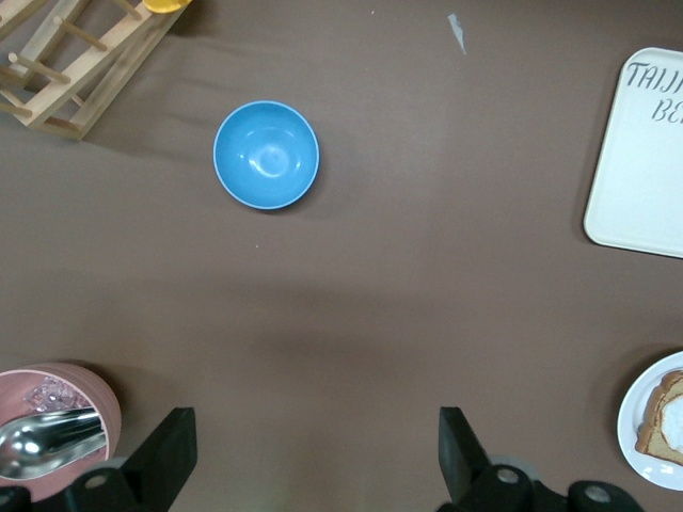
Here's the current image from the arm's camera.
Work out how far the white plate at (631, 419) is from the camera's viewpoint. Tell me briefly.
Maybe 0.611 m.
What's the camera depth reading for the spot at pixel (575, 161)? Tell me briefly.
0.570 m, roughly.
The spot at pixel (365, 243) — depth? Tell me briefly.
The spot at pixel (365, 243) sits about 0.589 m away.
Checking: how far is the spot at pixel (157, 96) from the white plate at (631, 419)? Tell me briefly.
It's about 0.826 m.
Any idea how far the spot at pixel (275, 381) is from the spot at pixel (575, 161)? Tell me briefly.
I get 0.534 m.
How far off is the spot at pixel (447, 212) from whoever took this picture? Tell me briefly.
Roughly 0.582 m from the viewpoint.
